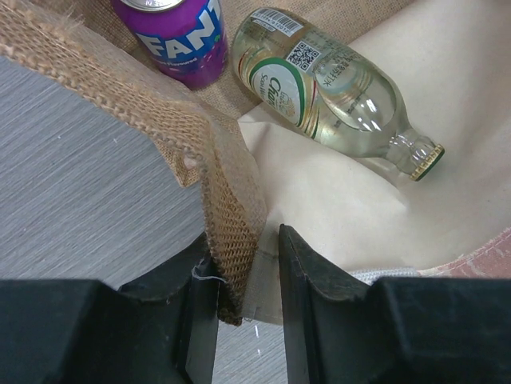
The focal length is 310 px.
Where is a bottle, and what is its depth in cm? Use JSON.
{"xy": [335, 89], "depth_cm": 19.6}
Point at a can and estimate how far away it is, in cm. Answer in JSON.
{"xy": [180, 36], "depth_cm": 18.8}
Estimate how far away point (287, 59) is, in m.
0.206
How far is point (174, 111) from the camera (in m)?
0.098
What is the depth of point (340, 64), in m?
0.196
